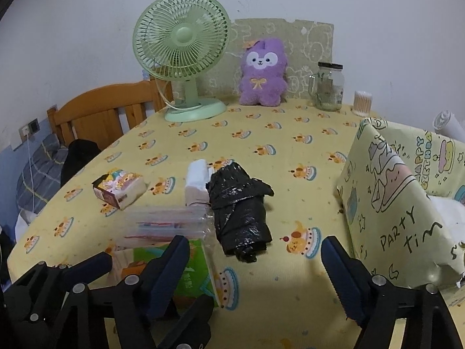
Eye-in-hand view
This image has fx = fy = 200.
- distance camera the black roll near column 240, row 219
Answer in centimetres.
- Close to 16 centimetres.
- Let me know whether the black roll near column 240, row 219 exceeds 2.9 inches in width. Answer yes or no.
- no
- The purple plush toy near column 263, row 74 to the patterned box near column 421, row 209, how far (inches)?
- Straight line: 21 inches.
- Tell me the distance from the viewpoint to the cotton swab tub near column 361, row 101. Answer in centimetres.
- About 49 centimetres from the camera.
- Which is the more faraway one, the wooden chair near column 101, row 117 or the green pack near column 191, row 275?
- That's the wooden chair.
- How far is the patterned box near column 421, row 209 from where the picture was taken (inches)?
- 3 inches, roughly.
